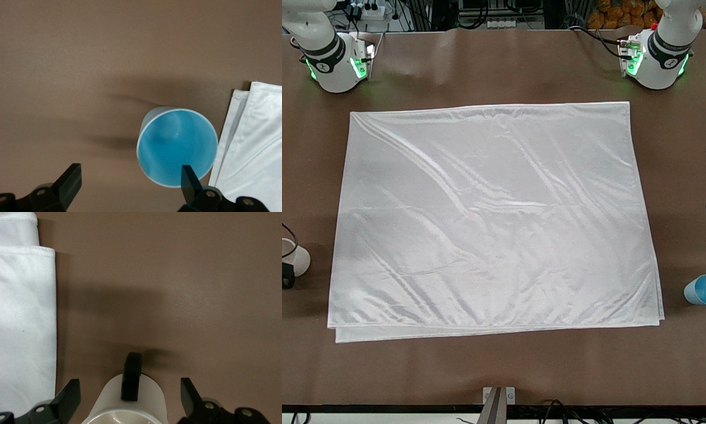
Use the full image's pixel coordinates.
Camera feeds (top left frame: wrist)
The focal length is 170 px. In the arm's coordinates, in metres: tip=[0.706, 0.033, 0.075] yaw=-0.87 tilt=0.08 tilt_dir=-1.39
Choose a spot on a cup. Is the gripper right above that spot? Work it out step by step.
Cup: at (176, 146)
Spot straight below the gripper: (131, 145)
Offset right in the image ≈ 0.059 m
Offset up in the image ≈ 0.003 m
Image right, in the arm's axes = (cos(yaw), sin(yaw)) = (cos(-0.87), sin(-0.87)) = (0.645, -0.764)
Image up, in the arm's axes = (-sin(yaw), cos(yaw)) = (0.764, 0.645)
Move = offset right · image right + offset up · image up = 0.059 · (0.645, -0.764) + 0.003 · (0.764, 0.645) = (0.040, -0.043) m
New position = tip + move = (0.706, 0.033) + (0.040, -0.043) = (0.746, -0.010) m
Length of the move = √(0.040² + (-0.043)²) = 0.059 m
Lined up (within 0.02 m)? 0.059 ≥ 0.02, so no
